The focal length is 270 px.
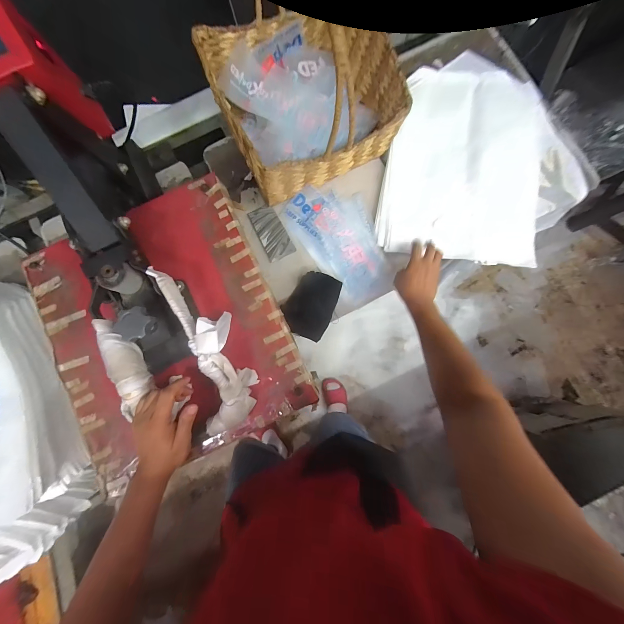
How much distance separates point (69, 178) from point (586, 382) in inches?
81.01

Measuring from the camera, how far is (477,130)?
0.69 meters

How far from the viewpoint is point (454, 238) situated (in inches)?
25.72

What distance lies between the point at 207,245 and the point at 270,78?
45.5 cm

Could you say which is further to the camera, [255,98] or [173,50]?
[173,50]

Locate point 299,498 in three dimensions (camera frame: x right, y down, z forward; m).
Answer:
(-0.020, 0.290, 0.425)

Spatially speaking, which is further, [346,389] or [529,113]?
[346,389]

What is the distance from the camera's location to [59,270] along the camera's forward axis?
0.51 m

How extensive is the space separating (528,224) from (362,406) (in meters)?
1.01

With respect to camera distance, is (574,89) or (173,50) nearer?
(173,50)

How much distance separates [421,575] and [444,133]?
84.5cm

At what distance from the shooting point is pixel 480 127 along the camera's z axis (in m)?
0.69

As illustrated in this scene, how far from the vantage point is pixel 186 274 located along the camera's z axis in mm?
508

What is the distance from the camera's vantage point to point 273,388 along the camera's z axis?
48.5cm

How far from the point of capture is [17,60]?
0.36 metres

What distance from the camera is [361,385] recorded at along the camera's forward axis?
136.1 cm

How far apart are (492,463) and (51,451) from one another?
75.7cm

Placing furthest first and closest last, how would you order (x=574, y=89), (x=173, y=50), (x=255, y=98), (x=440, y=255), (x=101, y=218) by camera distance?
(x=574, y=89) → (x=173, y=50) → (x=255, y=98) → (x=440, y=255) → (x=101, y=218)

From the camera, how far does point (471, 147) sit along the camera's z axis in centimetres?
68.1

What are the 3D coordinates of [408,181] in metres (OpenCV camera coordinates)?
(0.238, -0.325, 0.678)

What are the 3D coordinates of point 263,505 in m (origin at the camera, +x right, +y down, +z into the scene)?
(-0.079, 0.314, 0.443)

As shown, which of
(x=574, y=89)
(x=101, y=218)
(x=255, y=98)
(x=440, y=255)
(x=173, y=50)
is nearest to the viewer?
(x=101, y=218)

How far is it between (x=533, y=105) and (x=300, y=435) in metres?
1.44
